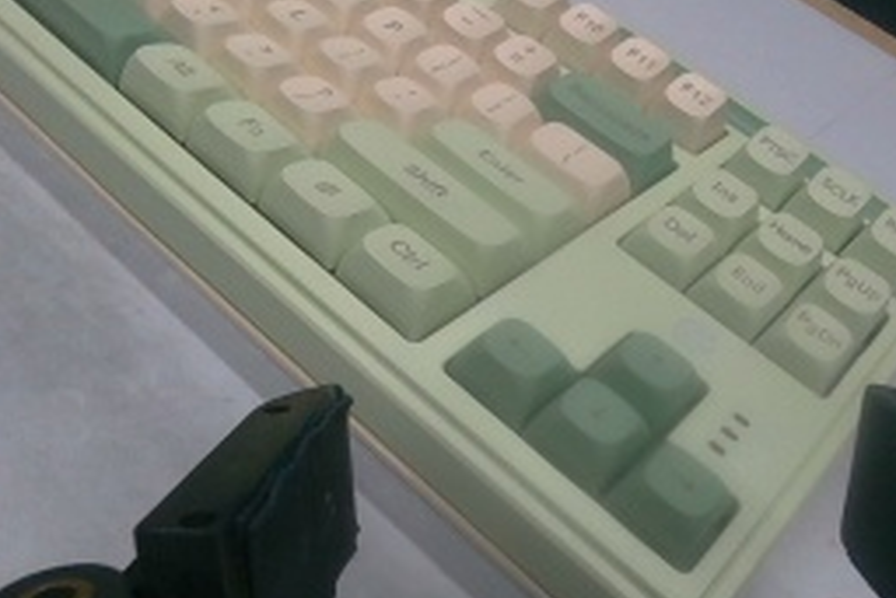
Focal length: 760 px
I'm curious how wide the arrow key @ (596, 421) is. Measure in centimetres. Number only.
1.6

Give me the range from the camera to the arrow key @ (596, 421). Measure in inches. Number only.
5.2

